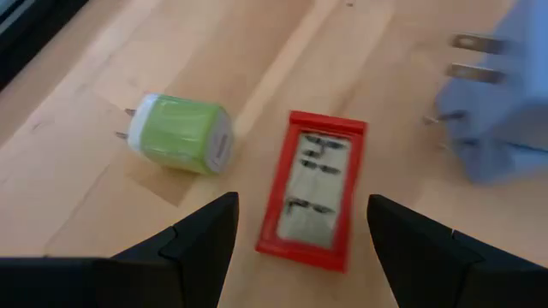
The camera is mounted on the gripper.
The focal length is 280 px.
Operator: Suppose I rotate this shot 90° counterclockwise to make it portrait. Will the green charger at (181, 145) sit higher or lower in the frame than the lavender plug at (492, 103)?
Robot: Lower.
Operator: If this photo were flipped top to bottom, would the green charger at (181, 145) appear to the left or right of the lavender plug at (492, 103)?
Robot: Left.
